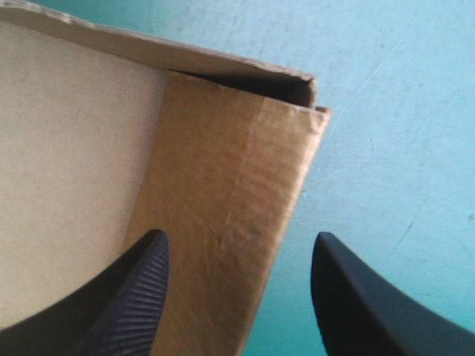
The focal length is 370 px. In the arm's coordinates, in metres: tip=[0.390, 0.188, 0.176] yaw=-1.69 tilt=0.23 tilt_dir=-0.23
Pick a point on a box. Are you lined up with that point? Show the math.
Box: at (134, 133)
Where the gripper would land: (240, 257)
Error right in the image ≈ -0.056 m
Error up in the image ≈ 0.036 m
Image right, in the arm's axes = (cos(yaw), sin(yaw)) = (cos(-1.69), sin(-1.69)) = (-0.119, -0.993)
Image up, in the arm's axes = (-sin(yaw), cos(yaw)) = (0.993, -0.119)
Move = error right × image right + error up × image up = -0.056 × (-0.119, -0.993) + 0.036 × (0.993, -0.119) = (0.042, 0.051) m
Goal = tip + move = (0.390, 0.188) + (0.042, 0.051) = (0.432, 0.239) m
Length of the move = √(0.042² + 0.051²) = 0.066 m
Lined up (within 0.02 m)? 0.066 ≥ 0.02, so no
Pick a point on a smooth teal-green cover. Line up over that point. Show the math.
Smooth teal-green cover: at (390, 185)
Where the gripper would land: (240, 257)
Error right in the image ≈ 0.091 m
Error up in the image ≈ 0.007 m
Image right, in the arm's axes = (cos(yaw), sin(yaw)) = (cos(-1.69), sin(-1.69)) = (-0.119, -0.993)
Image up, in the arm's axes = (-sin(yaw), cos(yaw)) = (0.993, -0.119)
Move = error right × image right + error up × image up = 0.091 × (-0.119, -0.993) + 0.007 × (0.993, -0.119) = (-0.004, -0.091) m
Goal = tip + move = (0.390, 0.188) + (-0.004, -0.091) = (0.386, 0.097) m
Length of the move = √((-0.004)² + (-0.091)²) = 0.091 m
Lined up before the move (within 0.02 m)? 0.091 ≥ 0.02, so no
